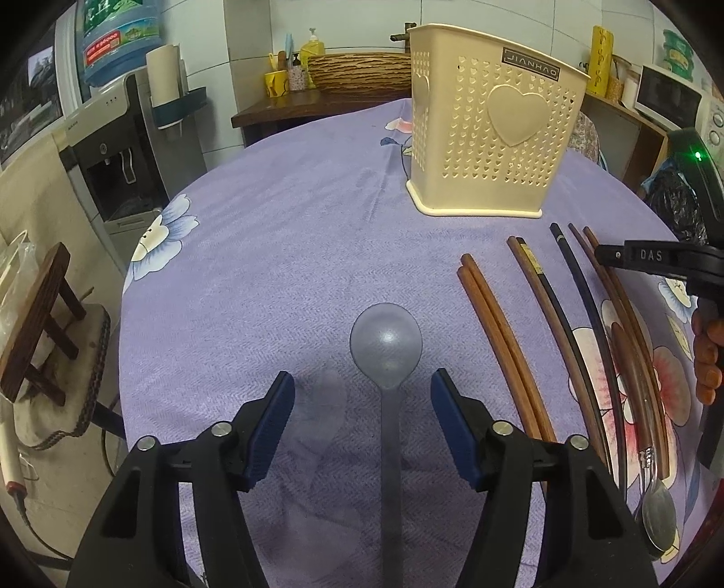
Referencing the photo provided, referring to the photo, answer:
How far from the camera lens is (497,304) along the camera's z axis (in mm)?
153

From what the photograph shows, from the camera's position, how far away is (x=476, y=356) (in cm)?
13.7

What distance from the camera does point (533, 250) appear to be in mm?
192

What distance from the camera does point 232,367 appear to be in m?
0.14

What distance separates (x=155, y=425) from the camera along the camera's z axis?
11.0cm

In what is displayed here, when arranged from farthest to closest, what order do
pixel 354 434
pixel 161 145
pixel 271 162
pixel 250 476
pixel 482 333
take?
pixel 161 145 → pixel 271 162 → pixel 482 333 → pixel 354 434 → pixel 250 476

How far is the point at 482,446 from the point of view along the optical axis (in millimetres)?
70

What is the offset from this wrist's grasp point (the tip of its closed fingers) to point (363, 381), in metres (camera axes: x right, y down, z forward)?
(0.000, 0.003, 0.000)

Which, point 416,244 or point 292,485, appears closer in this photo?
point 292,485

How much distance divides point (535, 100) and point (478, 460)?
8.74 inches

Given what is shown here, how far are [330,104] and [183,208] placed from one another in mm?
565

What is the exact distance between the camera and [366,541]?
0.08 m

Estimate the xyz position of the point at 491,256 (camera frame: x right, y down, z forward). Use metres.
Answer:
(0.093, -0.035, 0.186)

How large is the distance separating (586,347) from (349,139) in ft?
1.17

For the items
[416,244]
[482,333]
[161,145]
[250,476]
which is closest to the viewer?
[250,476]

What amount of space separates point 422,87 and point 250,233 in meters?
0.17

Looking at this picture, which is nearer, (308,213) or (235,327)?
(235,327)

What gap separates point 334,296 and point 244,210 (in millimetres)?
136

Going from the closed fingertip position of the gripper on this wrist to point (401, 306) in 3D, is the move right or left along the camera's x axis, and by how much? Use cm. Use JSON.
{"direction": "right", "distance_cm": 2.2}

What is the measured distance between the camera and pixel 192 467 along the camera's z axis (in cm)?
5.5

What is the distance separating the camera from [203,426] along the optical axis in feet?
0.37

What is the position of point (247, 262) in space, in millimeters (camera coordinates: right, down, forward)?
(-82, -30, 184)

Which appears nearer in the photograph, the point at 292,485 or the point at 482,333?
the point at 292,485

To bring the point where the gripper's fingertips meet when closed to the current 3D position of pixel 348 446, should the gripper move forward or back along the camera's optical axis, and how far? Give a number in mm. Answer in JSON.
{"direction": "back", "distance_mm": 20}

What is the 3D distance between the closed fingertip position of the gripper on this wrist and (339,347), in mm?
21

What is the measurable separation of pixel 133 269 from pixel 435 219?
273mm

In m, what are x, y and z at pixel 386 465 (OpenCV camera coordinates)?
(0.010, 0.070, 0.105)
